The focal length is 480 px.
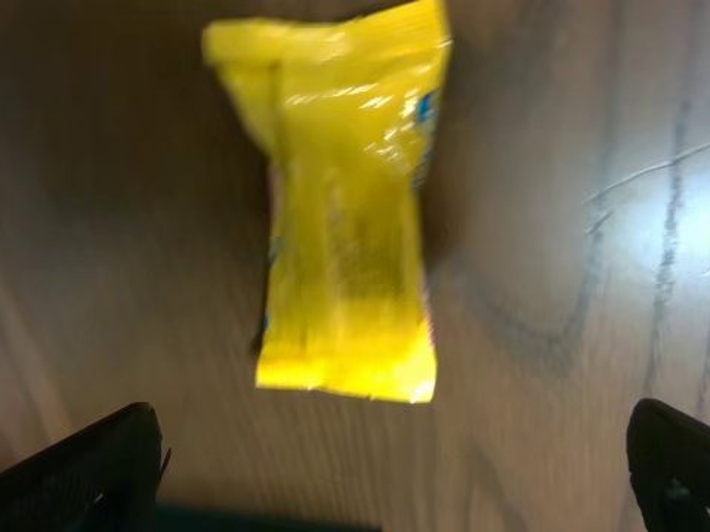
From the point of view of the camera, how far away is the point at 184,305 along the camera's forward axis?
196mm

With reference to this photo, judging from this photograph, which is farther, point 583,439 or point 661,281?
point 583,439

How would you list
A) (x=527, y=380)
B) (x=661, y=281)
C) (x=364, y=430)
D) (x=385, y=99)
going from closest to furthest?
(x=385, y=99) → (x=661, y=281) → (x=527, y=380) → (x=364, y=430)

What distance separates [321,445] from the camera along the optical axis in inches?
8.14

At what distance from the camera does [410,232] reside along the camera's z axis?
0.462 feet

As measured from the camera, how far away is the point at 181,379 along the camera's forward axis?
8.26 inches

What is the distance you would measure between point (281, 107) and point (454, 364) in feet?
0.358

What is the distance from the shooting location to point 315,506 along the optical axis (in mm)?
220

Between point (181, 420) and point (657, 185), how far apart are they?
20.9 cm

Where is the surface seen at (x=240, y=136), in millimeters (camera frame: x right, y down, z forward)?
(-38, -44, 165)

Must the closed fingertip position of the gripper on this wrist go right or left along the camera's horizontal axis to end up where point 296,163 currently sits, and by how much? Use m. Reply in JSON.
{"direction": "left", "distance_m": 0.022}

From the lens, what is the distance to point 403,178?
0.436ft

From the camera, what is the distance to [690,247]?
14.5 cm

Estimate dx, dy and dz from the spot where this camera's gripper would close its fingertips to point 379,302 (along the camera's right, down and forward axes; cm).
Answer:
(0.2, -2.3, 5.8)

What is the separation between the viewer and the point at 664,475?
0.254 feet

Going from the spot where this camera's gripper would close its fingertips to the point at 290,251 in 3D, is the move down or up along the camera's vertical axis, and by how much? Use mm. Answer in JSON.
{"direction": "up", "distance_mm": 39}

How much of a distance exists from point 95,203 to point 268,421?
0.111 m

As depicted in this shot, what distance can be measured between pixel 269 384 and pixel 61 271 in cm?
10.0

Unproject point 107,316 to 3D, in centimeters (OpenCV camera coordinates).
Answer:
(-10.3, 2.1, 20.6)

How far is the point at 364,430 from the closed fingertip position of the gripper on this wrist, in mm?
109

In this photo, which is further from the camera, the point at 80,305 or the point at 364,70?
the point at 80,305

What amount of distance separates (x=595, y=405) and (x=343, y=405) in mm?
97

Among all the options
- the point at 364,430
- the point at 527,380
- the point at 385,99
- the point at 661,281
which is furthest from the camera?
the point at 364,430

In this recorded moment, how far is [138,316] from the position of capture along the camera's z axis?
0.203 metres

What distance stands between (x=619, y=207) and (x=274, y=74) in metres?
0.111

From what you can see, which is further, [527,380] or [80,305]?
[80,305]

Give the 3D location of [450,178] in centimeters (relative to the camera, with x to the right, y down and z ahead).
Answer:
(3.1, -2.9, 15.4)
